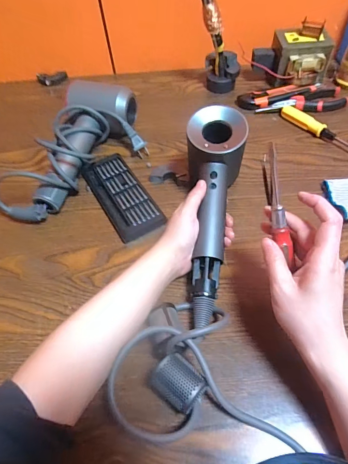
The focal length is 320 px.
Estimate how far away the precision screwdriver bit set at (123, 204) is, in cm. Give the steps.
Edge pixels: (101, 158), (147, 234)
True span ≈ 12.9 cm
Apparent span = √((147 − 101)² + (234 − 158)²) = 89 px
Distance = focal length × true span / apparent span = 320 × 12.9 / 89 = 46.4 cm
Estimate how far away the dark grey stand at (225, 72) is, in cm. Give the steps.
Edge pixels: (224, 50), (224, 93)
True span ≈ 8.0 cm
Apparent span = 93 − 50 = 43 px
Distance = focal length × true span / apparent span = 320 × 8.0 / 43 = 59.5 cm
